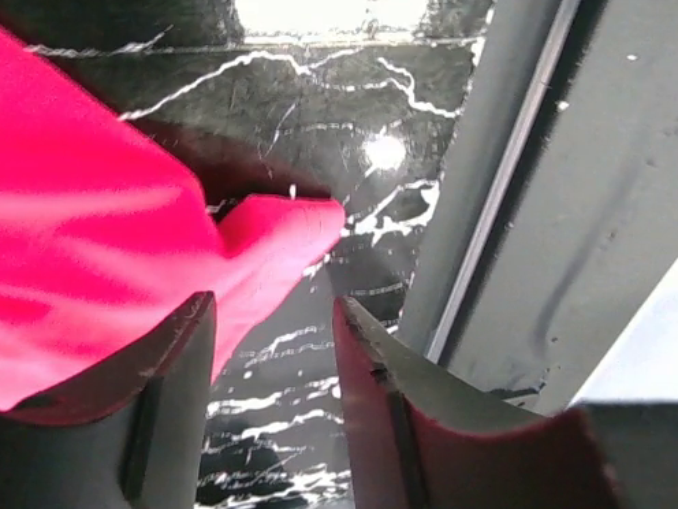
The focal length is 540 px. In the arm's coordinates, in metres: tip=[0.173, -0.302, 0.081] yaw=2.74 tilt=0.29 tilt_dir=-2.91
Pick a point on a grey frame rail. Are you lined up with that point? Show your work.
Grey frame rail: pixel (552, 178)
Spot straight below the gripper: (234, 179)
Offset right in the picture ≈ 0.142 m
Offset up in the picture ≈ -0.018 m
Picture right, in the arm's axes = (cos(yaw), sin(yaw)) = (cos(2.74), sin(2.74)) = (-0.920, 0.391)
Picture up, in the arm's axes = (-sin(yaw), cos(yaw)) = (-0.391, -0.920)
Move = offset right · picture right + offset up · picture up = 0.142 · (-0.920, 0.391) + (-0.018) · (-0.391, -0.920) = (-0.124, 0.072) m
Target = tip + move = (0.173, -0.302) + (-0.124, 0.072) = (0.049, -0.230) m
Distance to move = √((-0.124)² + 0.072²) = 0.143 m
Lined up (within 0.02 m)? 0.143 ≥ 0.02, so no
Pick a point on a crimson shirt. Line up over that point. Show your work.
Crimson shirt: pixel (6, 219)
Spot straight below the gripper: (234, 179)
Offset right in the picture ≈ -0.074 m
Offset up in the picture ≈ 0.009 m (measured parallel to the ground, though from here the point appears below the landing spot)
Picture right, in the arm's axes = (cos(yaw), sin(yaw)) = (cos(2.74), sin(2.74)) = (-0.920, 0.391)
Picture up, in the arm's axes = (-sin(yaw), cos(yaw)) = (-0.391, -0.920)
Move = offset right · picture right + offset up · picture up = -0.074 · (-0.920, 0.391) + 0.009 · (-0.391, -0.920) = (0.065, -0.037) m
Target = tip + move = (0.173, -0.302) + (0.065, -0.037) = (0.238, -0.339) m
Distance to move = √(0.065² + (-0.037)²) = 0.075 m
Lined up before the move (within 0.02 m)? 0.075 ≥ 0.02, so no
